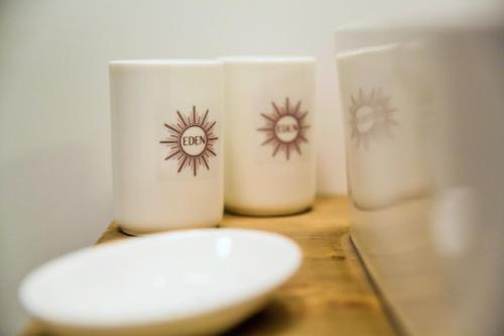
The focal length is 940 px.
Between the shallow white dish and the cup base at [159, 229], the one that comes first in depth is the shallow white dish.
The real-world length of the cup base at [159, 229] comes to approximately 0.059 meters.
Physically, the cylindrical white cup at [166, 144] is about 0.098 meters in length.
